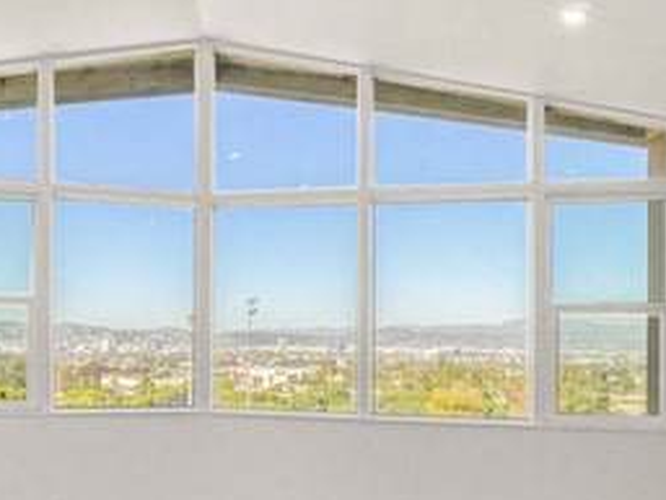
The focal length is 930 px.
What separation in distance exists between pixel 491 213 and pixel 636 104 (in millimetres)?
843

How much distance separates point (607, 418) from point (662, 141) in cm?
139

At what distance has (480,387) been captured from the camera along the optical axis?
4.76 metres

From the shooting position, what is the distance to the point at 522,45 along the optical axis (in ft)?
13.6

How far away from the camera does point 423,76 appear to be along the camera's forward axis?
4.97m

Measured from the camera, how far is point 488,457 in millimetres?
4602

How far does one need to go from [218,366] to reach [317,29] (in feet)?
6.08

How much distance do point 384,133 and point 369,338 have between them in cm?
109

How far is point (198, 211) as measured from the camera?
515 centimetres

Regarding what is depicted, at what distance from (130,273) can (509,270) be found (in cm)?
203

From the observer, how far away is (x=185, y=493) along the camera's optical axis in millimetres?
4909

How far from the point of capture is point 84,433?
188 inches

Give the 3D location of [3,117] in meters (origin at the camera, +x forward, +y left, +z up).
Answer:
(4.97, 1.77, 0.70)

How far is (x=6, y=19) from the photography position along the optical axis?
4255 mm

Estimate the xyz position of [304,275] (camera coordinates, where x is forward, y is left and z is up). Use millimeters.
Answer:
(5103, 162, -150)

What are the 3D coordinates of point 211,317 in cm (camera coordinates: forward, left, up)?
(512, 68, -38)

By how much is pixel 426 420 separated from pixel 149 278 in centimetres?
171

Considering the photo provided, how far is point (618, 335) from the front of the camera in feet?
15.3
